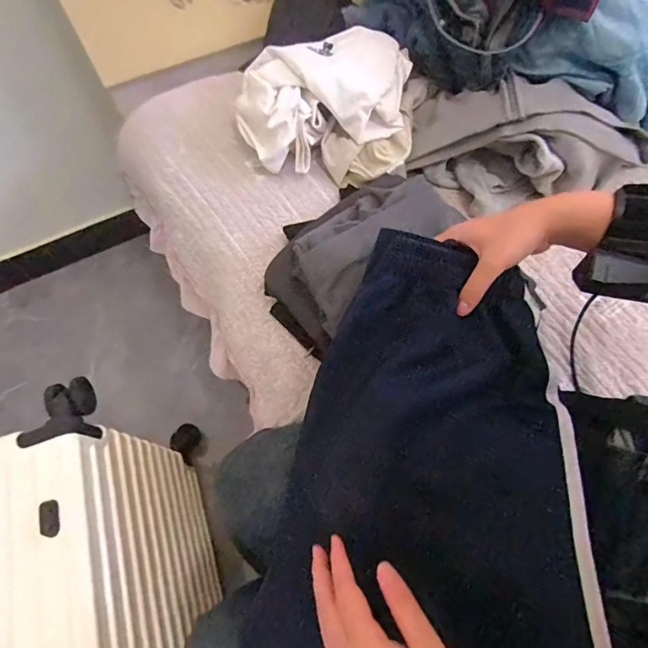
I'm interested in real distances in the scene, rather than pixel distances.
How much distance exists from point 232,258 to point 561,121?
1.612ft

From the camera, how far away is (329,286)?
49.3cm

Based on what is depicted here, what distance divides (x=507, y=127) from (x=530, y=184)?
112 millimetres

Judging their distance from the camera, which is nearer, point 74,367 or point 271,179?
point 271,179

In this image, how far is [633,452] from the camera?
345 millimetres

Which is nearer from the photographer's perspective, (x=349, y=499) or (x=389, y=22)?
(x=349, y=499)

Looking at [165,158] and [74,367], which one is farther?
[74,367]

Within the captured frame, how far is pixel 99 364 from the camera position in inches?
40.05

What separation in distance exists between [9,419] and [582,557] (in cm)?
102.6

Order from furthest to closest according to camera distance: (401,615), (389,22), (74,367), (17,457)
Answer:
(74,367)
(389,22)
(17,457)
(401,615)

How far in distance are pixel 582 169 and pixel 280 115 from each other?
44.6 centimetres

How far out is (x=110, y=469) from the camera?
581 mm

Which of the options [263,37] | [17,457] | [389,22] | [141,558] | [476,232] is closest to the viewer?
[476,232]

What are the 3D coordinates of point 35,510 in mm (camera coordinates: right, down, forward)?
(-334, 216, 494)

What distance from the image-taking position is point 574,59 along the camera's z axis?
572 millimetres

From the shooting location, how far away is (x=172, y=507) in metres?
0.717

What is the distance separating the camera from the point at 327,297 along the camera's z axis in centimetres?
49.7

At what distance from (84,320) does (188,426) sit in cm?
41.0

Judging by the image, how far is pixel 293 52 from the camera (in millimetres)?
661

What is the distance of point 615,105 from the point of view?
1.999ft

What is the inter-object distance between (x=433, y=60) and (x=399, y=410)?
0.549 meters

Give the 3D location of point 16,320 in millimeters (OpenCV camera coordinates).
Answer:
(-774, -9, 1073)

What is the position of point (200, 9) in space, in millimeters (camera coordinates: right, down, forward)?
(-215, -549, 745)
